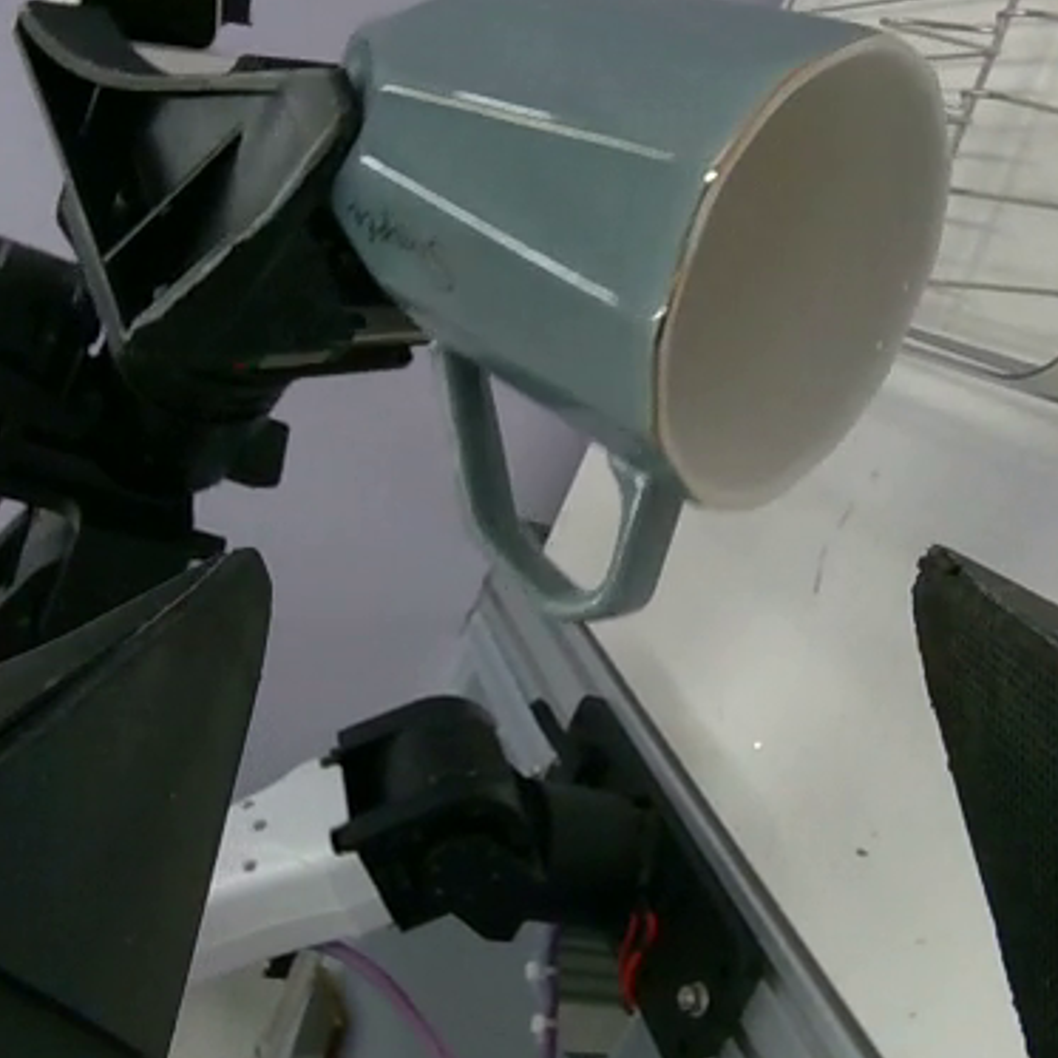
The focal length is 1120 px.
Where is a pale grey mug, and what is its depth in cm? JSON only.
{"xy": [650, 208], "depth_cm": 15.6}
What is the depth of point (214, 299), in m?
0.238
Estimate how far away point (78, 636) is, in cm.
11.2
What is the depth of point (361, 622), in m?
0.774
